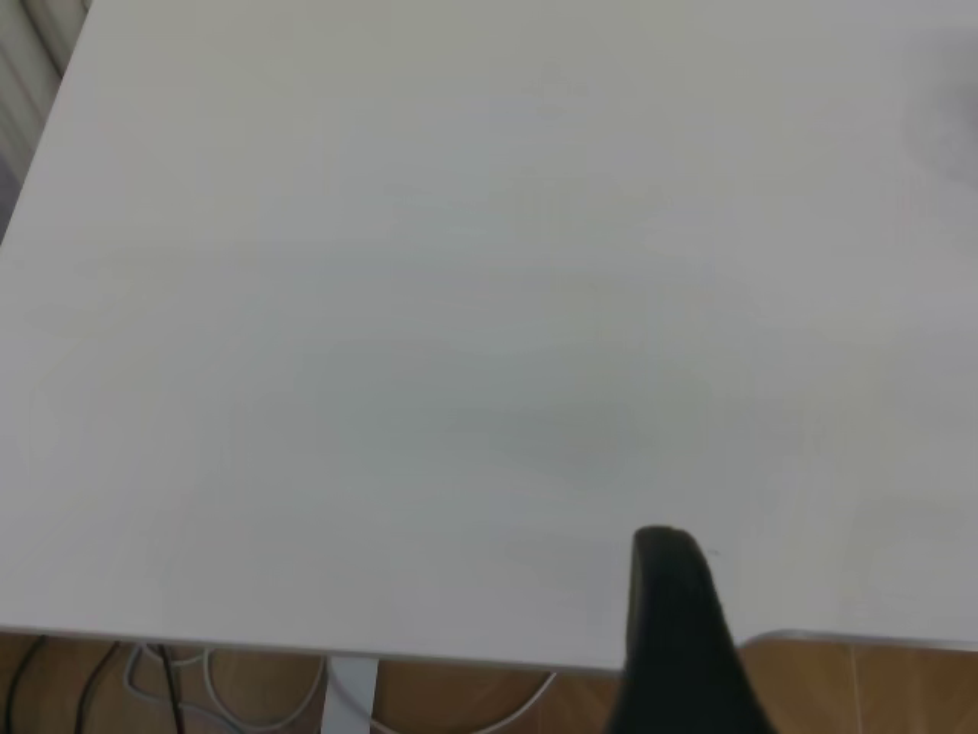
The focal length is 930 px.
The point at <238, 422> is 0.0 cm above the work surface.
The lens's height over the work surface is 46.1 cm.
